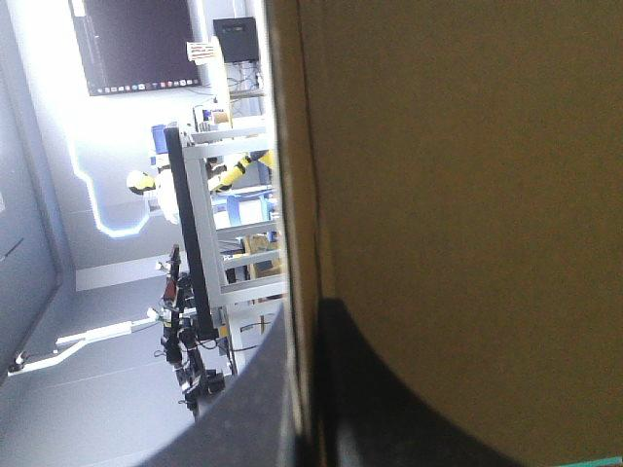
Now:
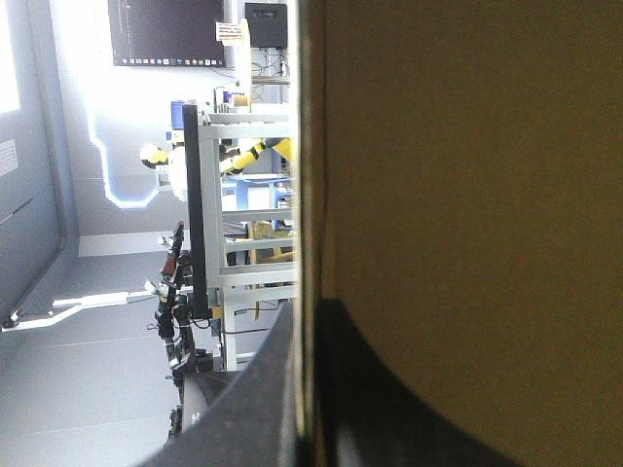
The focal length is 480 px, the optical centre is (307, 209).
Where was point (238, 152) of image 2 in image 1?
[224, 168]
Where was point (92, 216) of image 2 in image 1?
[86, 249]
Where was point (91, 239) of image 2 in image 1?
[87, 273]
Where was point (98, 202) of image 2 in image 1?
[90, 234]
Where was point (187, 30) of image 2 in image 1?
[159, 53]
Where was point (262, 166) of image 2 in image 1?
[250, 180]
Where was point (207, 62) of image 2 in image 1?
[183, 83]
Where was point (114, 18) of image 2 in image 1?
[85, 50]
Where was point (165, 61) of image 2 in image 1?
[141, 86]
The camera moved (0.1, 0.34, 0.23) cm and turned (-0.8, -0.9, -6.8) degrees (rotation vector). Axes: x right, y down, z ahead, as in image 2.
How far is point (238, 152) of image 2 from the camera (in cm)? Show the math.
Match in image 1: (224, 168)
Lens distortion: small
Without the rotation = (224, 168) rotated by (0.8, 0.9, 6.8) degrees = (237, 152)
Parallax in x = 237 - 238 = -1 px, too small to triangulate
Depth ≈ 291.3 cm
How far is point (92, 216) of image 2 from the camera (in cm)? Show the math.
Match in image 1: (86, 249)
Lens distortion: small
Without the rotation = (86, 249) rotated by (0.8, 0.9, 6.8) degrees = (92, 216)
Parallax in x = 92 - 92 = 0 px, too small to triangulate
Depth ≈ 504.0 cm
